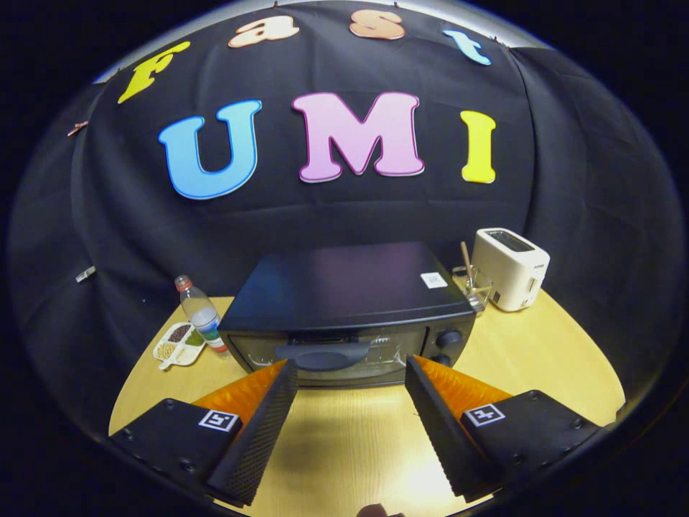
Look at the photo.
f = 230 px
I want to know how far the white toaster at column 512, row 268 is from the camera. The camera is separated from the white toaster at column 512, row 268 by 42.3 cm.
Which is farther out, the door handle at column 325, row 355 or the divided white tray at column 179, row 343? Depth comparison of the door handle at column 325, row 355 and the divided white tray at column 179, row 343: the farther is the divided white tray.
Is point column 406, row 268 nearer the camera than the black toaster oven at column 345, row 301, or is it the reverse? Between point column 406, row 268 and the black toaster oven at column 345, row 301, the one that comes first in depth is the black toaster oven at column 345, row 301.
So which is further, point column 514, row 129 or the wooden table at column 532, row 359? Out of point column 514, row 129 and the wooden table at column 532, row 359, the one further from the camera is point column 514, row 129.
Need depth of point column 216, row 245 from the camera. Point column 216, row 245 is at a depth of 70.0 cm.
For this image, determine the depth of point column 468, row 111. From the look of it, point column 468, row 111 is 56.8 cm from the camera.
